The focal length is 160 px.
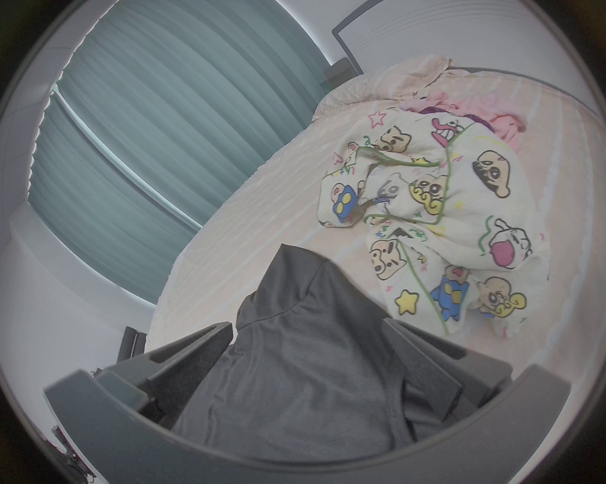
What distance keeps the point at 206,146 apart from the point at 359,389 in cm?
150.3

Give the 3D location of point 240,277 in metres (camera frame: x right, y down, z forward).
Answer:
(-0.140, 0.079, 0.351)

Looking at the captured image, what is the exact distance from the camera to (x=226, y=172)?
1209 mm

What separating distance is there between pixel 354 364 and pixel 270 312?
0.129 m

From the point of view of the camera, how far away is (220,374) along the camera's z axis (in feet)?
0.678

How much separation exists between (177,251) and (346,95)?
1.892 m

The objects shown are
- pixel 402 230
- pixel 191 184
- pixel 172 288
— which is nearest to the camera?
pixel 402 230

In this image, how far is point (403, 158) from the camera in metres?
0.145

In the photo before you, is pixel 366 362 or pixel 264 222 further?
pixel 264 222

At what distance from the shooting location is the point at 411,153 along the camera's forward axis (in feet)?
0.475

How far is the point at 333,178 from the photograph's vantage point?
222 mm

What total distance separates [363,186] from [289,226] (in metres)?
0.187

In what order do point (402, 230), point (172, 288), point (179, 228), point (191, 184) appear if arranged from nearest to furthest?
point (402, 230)
point (172, 288)
point (191, 184)
point (179, 228)

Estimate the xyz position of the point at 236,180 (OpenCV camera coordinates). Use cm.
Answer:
(-55.6, -52.3, 127.4)

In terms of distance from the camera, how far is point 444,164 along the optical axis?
11.2 cm

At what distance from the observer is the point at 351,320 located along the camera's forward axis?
0.145 m

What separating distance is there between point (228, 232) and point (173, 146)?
3.478ft

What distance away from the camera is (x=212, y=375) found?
0.216 m

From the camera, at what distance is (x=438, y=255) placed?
0.122 m

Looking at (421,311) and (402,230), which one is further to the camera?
(402,230)

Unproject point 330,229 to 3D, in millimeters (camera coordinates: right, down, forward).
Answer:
(44, -20, 261)

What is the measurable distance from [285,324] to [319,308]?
52 millimetres

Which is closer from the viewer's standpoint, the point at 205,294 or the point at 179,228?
the point at 205,294
